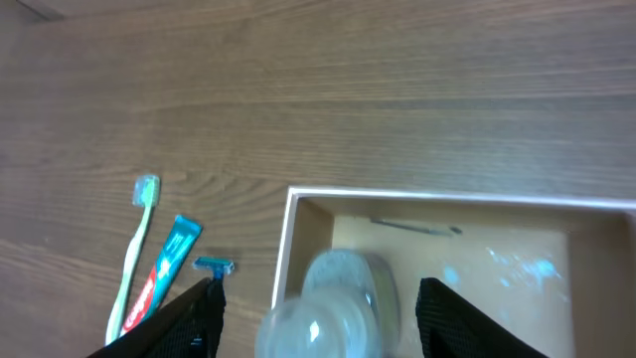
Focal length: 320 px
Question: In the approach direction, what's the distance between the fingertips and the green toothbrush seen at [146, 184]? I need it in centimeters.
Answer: Around 26.7 cm to go.

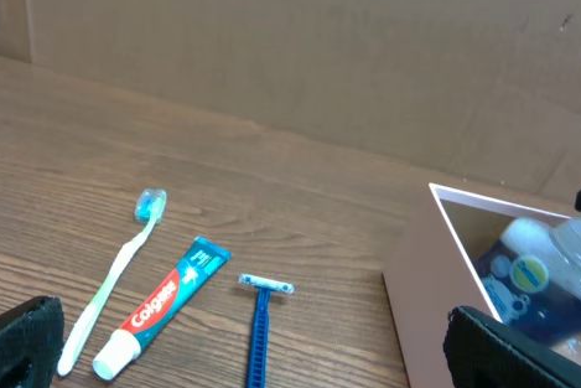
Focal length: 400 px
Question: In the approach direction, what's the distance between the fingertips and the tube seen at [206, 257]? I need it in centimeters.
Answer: Around 20.3 cm to go.

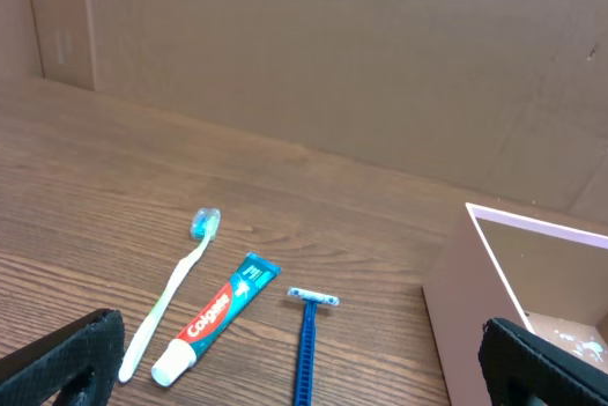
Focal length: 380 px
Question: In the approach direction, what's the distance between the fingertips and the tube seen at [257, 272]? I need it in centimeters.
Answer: Around 20.3 cm to go.

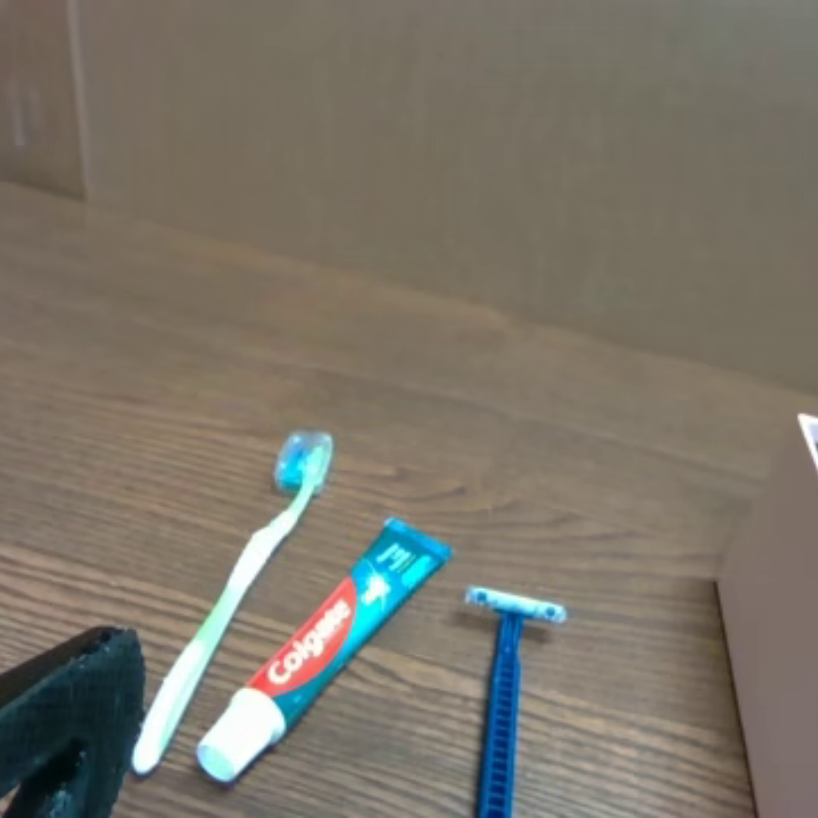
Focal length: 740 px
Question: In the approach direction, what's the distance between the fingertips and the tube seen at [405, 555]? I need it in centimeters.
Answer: Around 20.4 cm to go.

